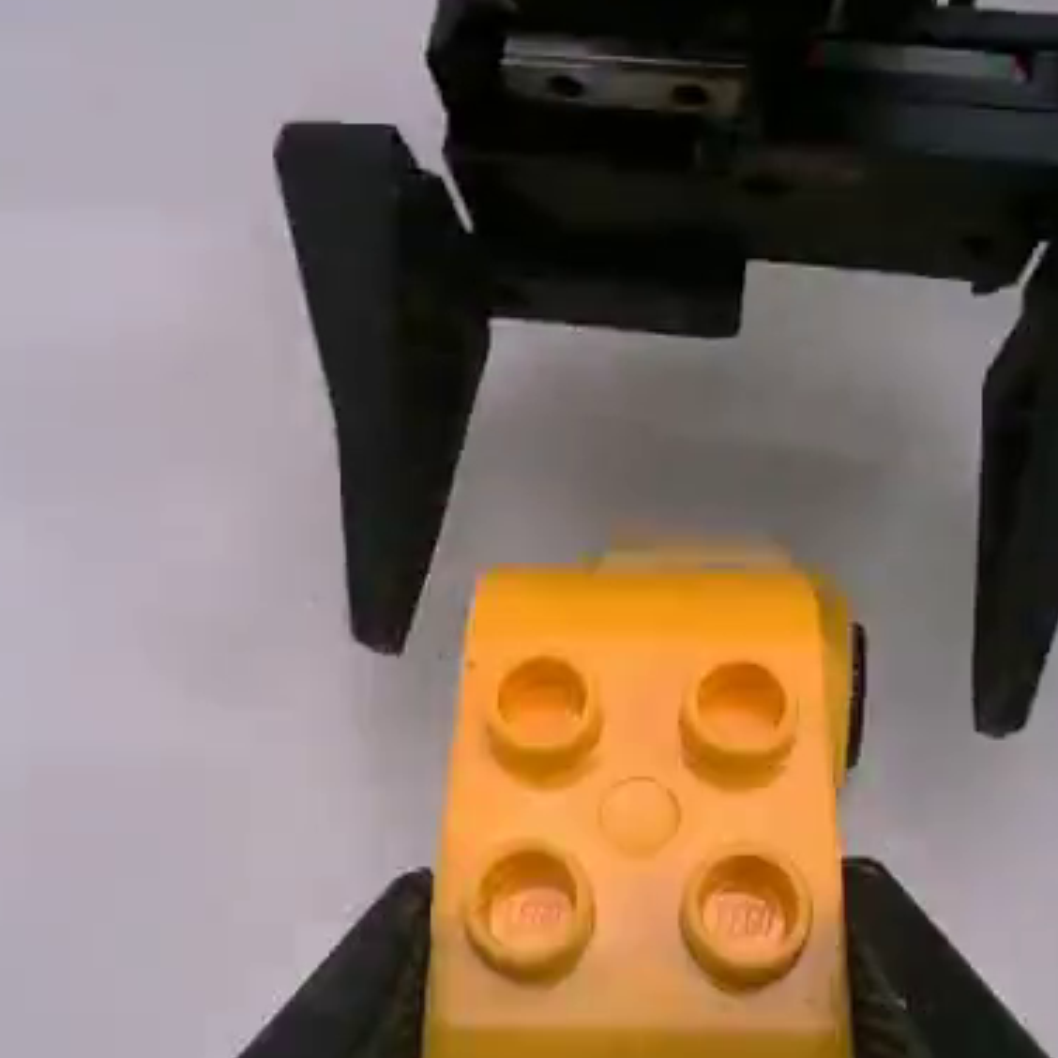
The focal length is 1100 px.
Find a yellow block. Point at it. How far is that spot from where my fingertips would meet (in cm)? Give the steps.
Where the fingertips would meet: pixel (640, 927), depth ≈ 9.5 cm
Yellow block: pixel (640, 974), depth ≈ 8.2 cm
Ahead = object depth - fingertip depth = 8.2 - 9.5 = -1.3 cm
Right of the fingertips ≈ 0.0 cm
Down from the fingertips ≈ -0.1 cm
Total distance = sqrt(ahead^2 + right^2 + down^2) = sqrt((-1.3)^2 + 0.0^2 + (-0.1)^2) = 1.3 cm
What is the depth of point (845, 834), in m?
0.199
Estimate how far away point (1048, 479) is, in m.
0.154
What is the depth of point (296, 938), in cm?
19.2
